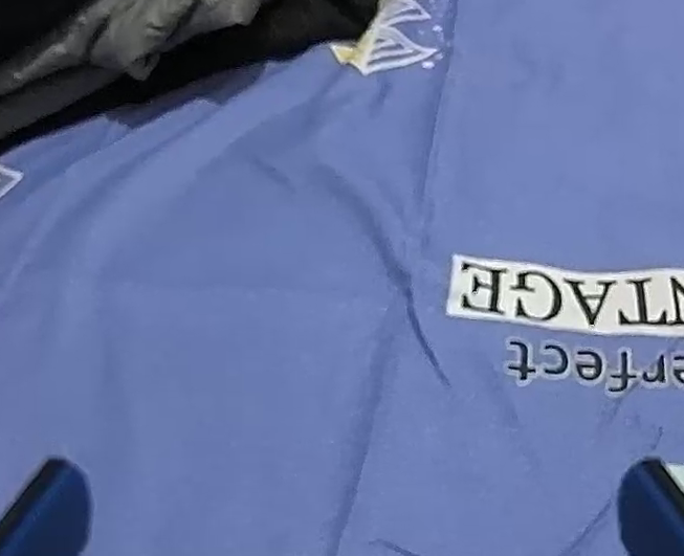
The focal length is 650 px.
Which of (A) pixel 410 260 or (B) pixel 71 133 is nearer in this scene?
(A) pixel 410 260

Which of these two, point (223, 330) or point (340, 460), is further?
point (223, 330)

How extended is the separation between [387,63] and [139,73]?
0.162 meters

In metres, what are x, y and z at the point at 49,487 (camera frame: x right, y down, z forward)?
(-0.049, 0.035, 0.096)

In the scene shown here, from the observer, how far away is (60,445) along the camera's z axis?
0.283 meters

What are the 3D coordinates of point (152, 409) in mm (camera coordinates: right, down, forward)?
(-87, 60, 283)

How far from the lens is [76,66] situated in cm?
41.5

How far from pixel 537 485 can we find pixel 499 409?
1.39 inches

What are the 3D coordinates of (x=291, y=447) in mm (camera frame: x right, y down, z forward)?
(-20, 69, 255)

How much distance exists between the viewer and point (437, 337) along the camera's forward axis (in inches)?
10.71

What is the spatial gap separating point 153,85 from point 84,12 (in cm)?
9.1

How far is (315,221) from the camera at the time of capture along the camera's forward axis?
1.082 ft

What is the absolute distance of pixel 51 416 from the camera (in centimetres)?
29.5

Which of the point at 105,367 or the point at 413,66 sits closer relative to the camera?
the point at 105,367

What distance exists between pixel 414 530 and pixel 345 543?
26mm

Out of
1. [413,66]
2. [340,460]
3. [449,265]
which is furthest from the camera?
[413,66]

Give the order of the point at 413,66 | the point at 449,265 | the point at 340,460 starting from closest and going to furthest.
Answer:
the point at 340,460, the point at 449,265, the point at 413,66

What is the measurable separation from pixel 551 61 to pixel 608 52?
42mm

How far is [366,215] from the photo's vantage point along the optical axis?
0.323 meters

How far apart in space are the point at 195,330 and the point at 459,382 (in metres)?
0.129

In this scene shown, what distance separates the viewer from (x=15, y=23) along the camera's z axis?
368mm

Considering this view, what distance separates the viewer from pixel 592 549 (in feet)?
0.683

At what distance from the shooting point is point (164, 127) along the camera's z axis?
42.3cm
